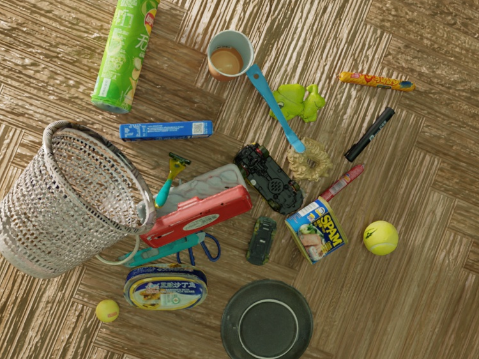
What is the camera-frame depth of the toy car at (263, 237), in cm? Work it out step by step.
Edge pixels: (267, 217), (255, 265)
Real span parallel to the image plane ~ 9.2 cm
Span in the image = sqrt((267 - 255)**2 + (265 - 217)**2) = 49 px
Focal length ~ 590 px
Depth = focal length * real span / span in the image = 590 * 9.2 / 49 = 110.8 cm
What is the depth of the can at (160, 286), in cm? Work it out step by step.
Edge pixels: (123, 287), (207, 287)
Real span parallel to the image plane ~ 15.0 cm
Span in the image = 207 - 123 = 84 px
Depth = focal length * real span / span in the image = 590 * 15.0 / 84 = 105.4 cm
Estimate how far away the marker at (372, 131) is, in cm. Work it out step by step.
Edge pixels: (392, 108), (347, 159)
Real span parallel to the image plane ~ 13.3 cm
Span in the image = sqrt((392 - 347)**2 + (159 - 108)**2) = 68 px
Depth = focal length * real span / span in the image = 590 * 13.3 / 68 = 115.4 cm
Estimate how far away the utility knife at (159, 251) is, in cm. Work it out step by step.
Edge pixels: (124, 263), (204, 239)
Real span parallel to the image plane ~ 15.1 cm
Span in the image = sqrt((204 - 124)**2 + (263 - 239)**2) = 84 px
Depth = focal length * real span / span in the image = 590 * 15.1 / 84 = 106.1 cm
